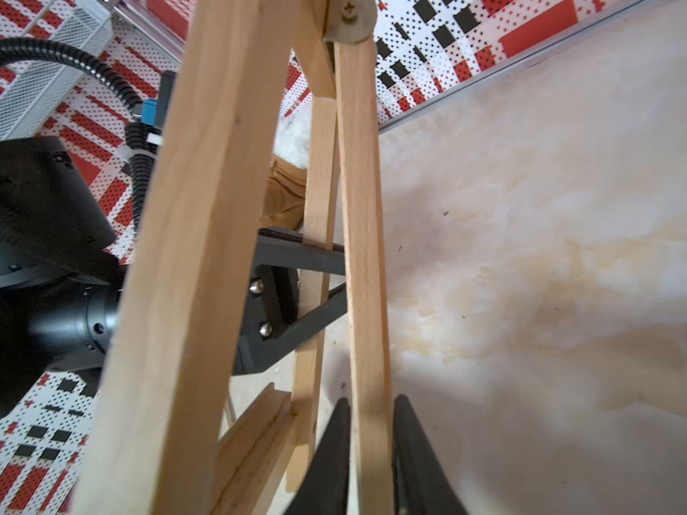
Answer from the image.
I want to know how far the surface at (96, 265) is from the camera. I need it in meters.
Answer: 0.171 meters.
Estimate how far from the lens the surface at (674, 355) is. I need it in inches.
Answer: 3.6 inches.
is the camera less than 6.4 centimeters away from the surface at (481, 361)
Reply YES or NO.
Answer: NO.
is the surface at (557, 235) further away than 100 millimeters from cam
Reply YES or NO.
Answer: YES.
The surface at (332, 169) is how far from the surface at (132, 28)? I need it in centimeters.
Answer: 64.4 centimeters.
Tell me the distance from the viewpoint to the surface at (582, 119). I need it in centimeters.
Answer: 16.1 centimeters.
